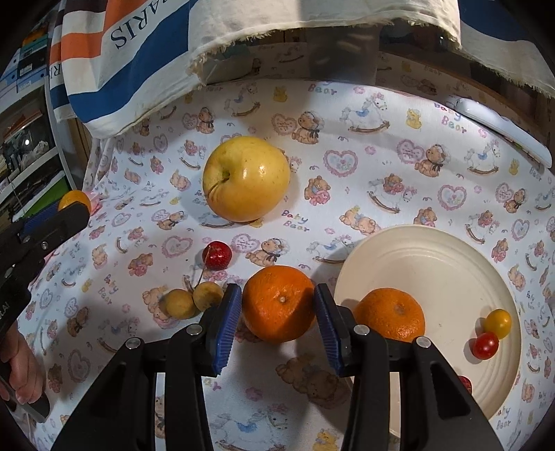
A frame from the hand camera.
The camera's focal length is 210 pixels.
The straight-line distance between the surface at (329, 159) and the surface at (227, 225) is 13 centimeters.
Measured from the camera, the surface at (238, 162) is 18 centimeters away.
The surface at (197, 246) appears at a camera distance of 21 centimeters.
The segment joining the surface at (197, 246) and the surface at (214, 390) has a length of 14 centimeters.
The surface at (152, 245) is at a depth of 21 centimeters.
From where the picture was taken, the surface at (329, 159) is about 21 centimeters away.
The picture puts the surface at (227, 225) at a depth of 23 centimeters.
